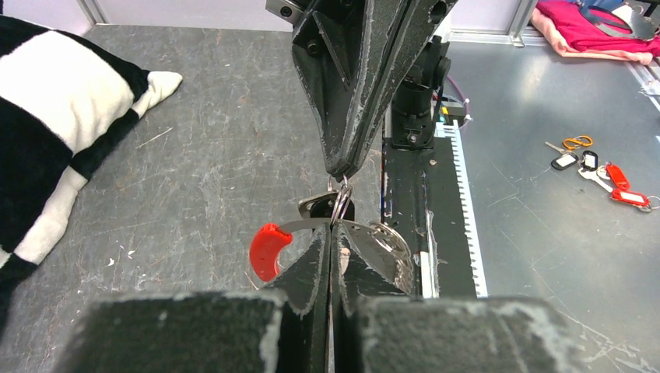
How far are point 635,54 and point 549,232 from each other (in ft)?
1.729

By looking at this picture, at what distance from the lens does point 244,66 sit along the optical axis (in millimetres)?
704

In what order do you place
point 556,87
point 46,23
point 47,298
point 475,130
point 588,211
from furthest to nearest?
point 46,23 → point 556,87 → point 475,130 → point 588,211 → point 47,298

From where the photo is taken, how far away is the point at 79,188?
0.501 metres

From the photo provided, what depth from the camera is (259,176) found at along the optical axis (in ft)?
1.720

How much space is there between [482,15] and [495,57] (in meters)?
0.119

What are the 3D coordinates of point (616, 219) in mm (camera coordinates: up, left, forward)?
(-45, -399, 472)

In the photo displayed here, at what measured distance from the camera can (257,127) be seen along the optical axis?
0.590 m

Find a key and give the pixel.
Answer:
(321, 207)

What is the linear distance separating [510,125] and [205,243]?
0.536 m

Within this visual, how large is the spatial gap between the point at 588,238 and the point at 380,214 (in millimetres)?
283

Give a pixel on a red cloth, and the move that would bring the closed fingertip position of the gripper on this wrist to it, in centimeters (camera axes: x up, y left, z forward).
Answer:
(591,27), offset (36.8, -56.1, 57.6)

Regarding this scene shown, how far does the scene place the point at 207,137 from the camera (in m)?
0.577

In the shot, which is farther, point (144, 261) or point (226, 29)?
point (226, 29)

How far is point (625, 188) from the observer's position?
0.500 m

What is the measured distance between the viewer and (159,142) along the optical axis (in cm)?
56.8

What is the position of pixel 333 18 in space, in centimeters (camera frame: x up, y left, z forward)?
(8.2, 0.1, 16.2)

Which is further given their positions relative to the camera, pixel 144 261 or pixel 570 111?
pixel 570 111

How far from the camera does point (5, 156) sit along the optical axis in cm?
39.6
